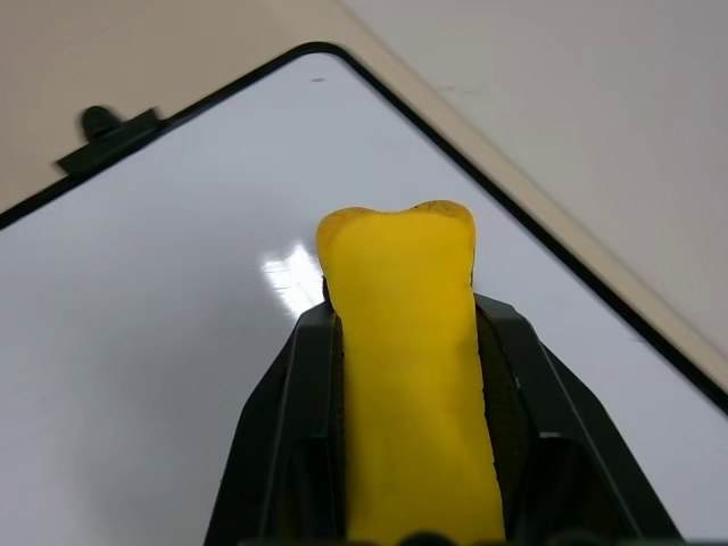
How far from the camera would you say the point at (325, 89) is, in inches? 5.3
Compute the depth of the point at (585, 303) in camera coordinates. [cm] 10.9
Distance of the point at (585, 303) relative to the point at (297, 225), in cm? 7.5
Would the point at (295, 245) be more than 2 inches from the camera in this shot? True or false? True.
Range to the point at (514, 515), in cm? 6.8
